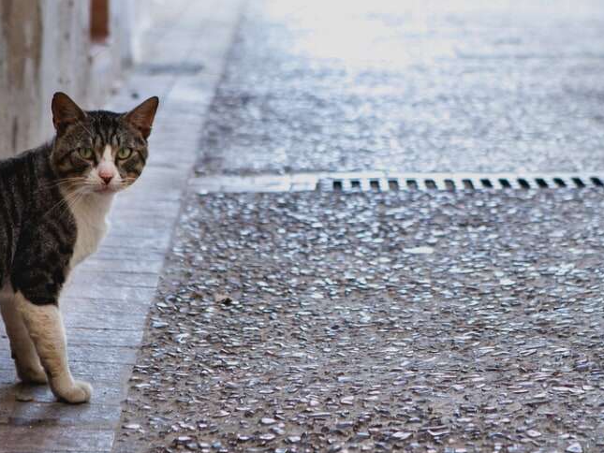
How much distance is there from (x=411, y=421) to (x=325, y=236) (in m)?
1.65

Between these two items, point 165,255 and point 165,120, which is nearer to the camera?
point 165,255

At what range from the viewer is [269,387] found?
3.04 meters

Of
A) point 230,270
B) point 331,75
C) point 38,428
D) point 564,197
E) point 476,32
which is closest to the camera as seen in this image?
point 38,428

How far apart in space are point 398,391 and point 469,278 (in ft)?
3.28

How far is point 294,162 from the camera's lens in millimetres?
5576

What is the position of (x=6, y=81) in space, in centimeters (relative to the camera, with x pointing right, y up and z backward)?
(-106, 52, -467)

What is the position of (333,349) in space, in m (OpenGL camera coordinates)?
(0.08, -0.31, -3.32)

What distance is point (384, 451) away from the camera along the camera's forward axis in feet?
8.76

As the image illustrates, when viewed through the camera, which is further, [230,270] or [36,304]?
[230,270]

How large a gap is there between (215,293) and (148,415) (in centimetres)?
94

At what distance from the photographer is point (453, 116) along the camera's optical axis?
21.9 ft

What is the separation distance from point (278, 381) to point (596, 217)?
1921 mm

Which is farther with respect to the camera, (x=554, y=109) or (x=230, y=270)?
(x=554, y=109)

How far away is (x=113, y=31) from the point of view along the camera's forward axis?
782cm

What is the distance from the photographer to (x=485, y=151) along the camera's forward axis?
5796mm

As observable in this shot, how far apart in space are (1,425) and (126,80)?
5095 millimetres

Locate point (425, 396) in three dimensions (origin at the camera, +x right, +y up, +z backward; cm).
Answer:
(28, -38, -299)

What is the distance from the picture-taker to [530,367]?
3.18 m

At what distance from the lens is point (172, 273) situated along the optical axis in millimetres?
3963

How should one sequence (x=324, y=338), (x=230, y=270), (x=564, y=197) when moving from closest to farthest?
(x=324, y=338), (x=230, y=270), (x=564, y=197)

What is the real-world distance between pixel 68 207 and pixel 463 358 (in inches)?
40.7

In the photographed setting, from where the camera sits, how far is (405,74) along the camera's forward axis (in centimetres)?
811
